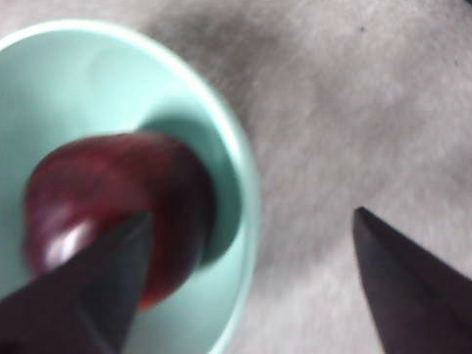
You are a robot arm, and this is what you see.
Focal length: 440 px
the plum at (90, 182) from gripper fingertips: 0.05 m
fingertip line-up move for the teal bowl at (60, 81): Left 0.07 m, then up 0.03 m
forward reach from the jaw tips to the teal bowl: 0.05 m
